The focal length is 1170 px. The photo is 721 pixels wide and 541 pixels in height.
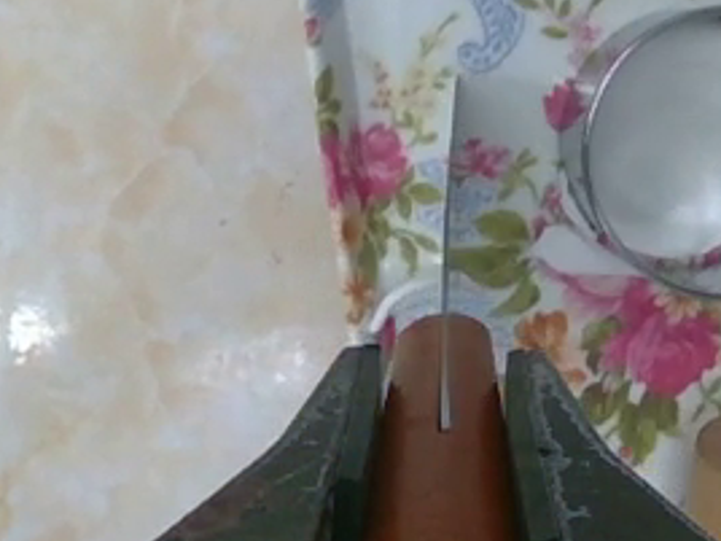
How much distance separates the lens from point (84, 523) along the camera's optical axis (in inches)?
12.31

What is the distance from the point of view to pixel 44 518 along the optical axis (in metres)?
0.312

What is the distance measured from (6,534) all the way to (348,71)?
148 millimetres

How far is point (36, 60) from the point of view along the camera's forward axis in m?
0.287

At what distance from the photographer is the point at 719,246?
11.46 inches

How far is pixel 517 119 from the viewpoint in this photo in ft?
0.953

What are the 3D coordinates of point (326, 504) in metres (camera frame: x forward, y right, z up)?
(0.095, -0.002, -0.019)

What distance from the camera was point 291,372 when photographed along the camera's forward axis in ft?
1.006

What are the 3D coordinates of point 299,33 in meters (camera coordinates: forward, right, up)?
(0.288, -0.014, 0.059)

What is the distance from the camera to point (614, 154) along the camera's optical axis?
28.8 centimetres

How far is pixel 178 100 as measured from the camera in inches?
11.43

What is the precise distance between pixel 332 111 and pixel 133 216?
5.6cm

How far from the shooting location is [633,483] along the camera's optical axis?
9.9 centimetres

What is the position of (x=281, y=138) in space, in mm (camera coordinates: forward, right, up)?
(294, -19, 33)

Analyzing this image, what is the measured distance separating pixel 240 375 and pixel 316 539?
0.219 m

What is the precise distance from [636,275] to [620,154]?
3.2 cm

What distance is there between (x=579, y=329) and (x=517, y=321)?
0.055 ft
